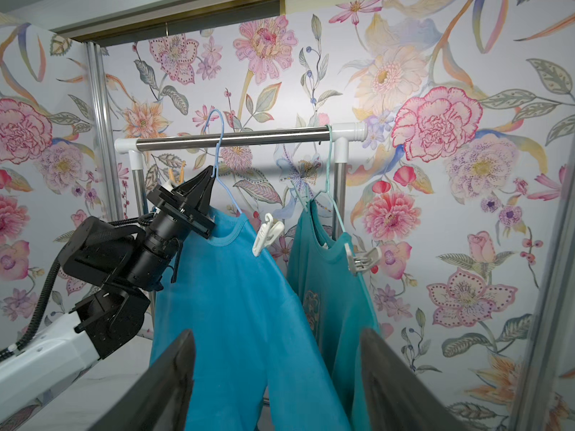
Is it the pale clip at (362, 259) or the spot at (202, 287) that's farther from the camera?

spot at (202, 287)

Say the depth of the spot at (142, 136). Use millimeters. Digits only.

745

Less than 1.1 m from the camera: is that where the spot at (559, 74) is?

yes

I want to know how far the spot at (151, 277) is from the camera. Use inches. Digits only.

13.4

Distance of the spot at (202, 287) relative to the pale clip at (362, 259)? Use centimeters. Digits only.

27.1

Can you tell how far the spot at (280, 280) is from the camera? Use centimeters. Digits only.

33.7

